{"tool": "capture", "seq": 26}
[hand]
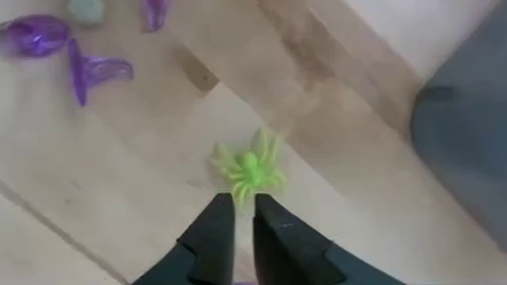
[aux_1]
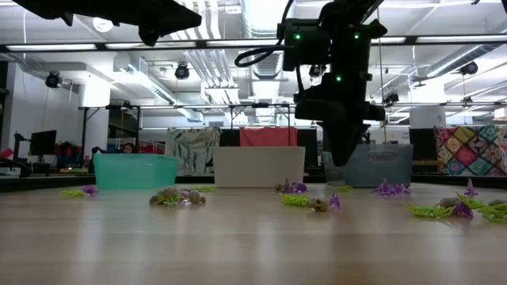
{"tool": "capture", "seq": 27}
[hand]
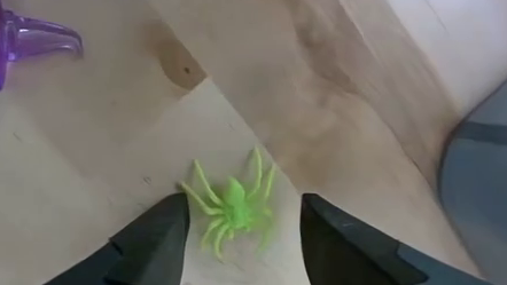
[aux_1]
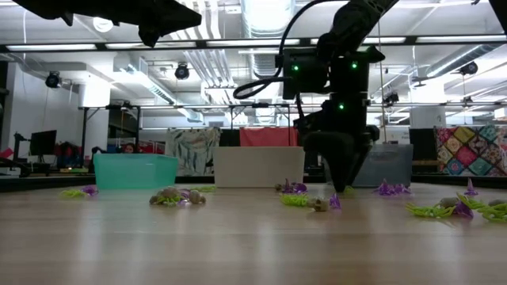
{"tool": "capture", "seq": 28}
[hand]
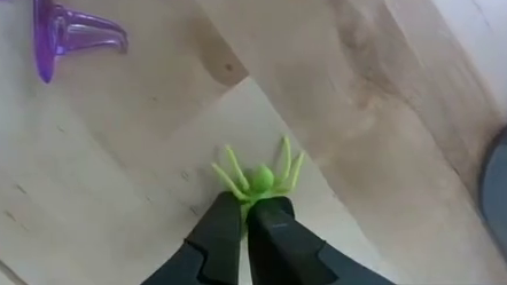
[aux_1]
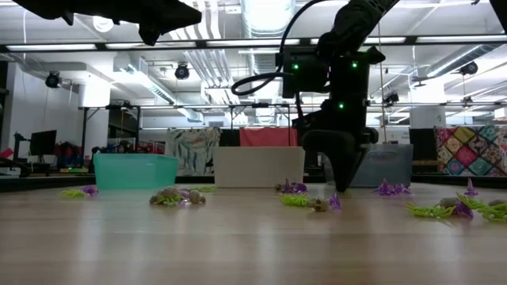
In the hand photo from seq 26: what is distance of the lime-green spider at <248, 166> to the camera 15.2 centimetres
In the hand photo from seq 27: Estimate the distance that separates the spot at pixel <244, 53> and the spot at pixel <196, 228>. 5.2 centimetres
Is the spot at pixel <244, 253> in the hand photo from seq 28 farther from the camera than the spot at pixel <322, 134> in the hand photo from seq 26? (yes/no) no
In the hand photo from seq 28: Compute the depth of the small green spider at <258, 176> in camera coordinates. 10.7 centimetres
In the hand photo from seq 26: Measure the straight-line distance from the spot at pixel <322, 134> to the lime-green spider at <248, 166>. 3.4 centimetres
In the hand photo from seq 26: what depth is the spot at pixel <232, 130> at 14.9 centimetres
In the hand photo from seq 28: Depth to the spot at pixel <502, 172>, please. 12.1 centimetres
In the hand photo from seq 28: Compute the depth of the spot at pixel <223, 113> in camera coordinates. 10.2 centimetres
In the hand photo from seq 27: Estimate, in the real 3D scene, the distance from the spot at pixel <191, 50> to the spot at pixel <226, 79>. 1.3 centimetres
